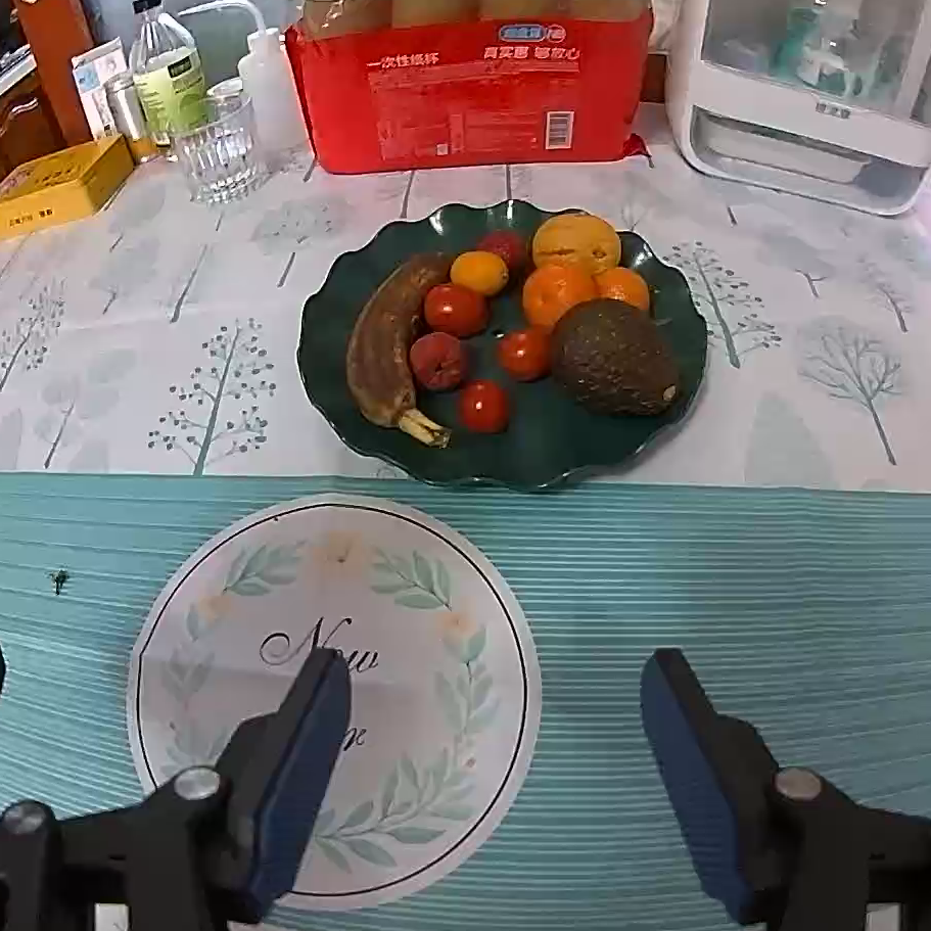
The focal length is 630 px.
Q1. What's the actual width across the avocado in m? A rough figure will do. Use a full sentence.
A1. Width-wise, the avocado comes in at 0.06 meters.

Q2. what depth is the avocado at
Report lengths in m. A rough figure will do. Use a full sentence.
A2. The distance from the camera to the avocado is 0.30 meters.

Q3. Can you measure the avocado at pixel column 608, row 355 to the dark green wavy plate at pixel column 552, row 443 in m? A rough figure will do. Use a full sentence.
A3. Going straight from the avocado at pixel column 608, row 355 to the dark green wavy plate at pixel column 552, row 443 covers 0.05 meters.

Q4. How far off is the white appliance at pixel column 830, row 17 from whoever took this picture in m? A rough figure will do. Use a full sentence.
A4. Judging by eye, the white appliance at pixel column 830, row 17 is 0.33 meters from the camera.

